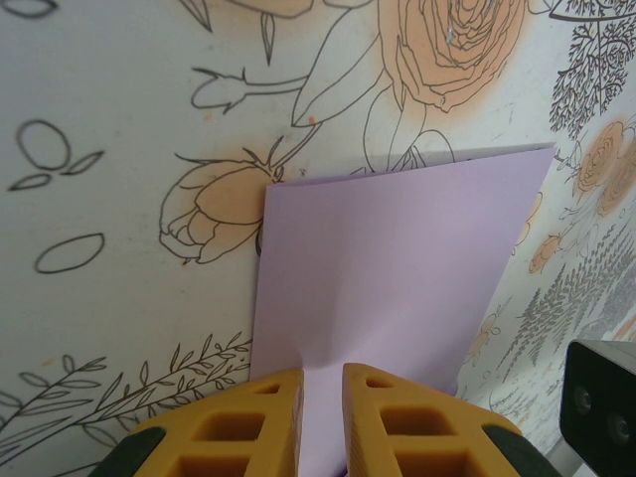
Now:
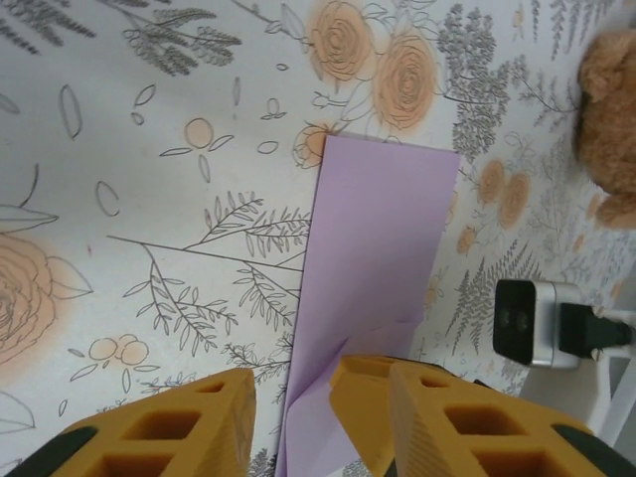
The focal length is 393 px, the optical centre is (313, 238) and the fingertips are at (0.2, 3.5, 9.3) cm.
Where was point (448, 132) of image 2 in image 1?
[546, 92]
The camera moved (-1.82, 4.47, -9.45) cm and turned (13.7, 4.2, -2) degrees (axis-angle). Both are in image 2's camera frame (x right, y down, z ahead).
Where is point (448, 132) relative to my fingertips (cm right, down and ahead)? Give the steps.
In image 1: (546, 92)
Lens distortion: small
Corrected for the turn = (546, 92) rotated by (-13.7, -4.2, 2) degrees = (501, 202)
Parallax in y = 202 - 132 = 70 px
Pixels from centre = 202 - 238 = -36 px
Depth = (focal length * move down - pixels from centre * move ahead) / parallax = (393 * 4.47 - (-36) * (-9.45)) / 70 = (1756.71 - 340.2) / 70 = 1416.51 / 70 = 20.2 cm
Right of the camera = (x - centre x) * depth / focal length = (448 - 313) * 20.2 / 393 = 6.9 cm
Down from the camera = (y - centre y) * depth / focal length = (132 - 238) * 20.2 / 393 = -5.4 cm
From the fingertips = (right, down, depth) - fingertips = (6.9, -5.4, 20.2) - (0.2, 3.5, 9.3) = (6.7, -8.9, 10.9) cm
Would closing now pinch that exact spot? no
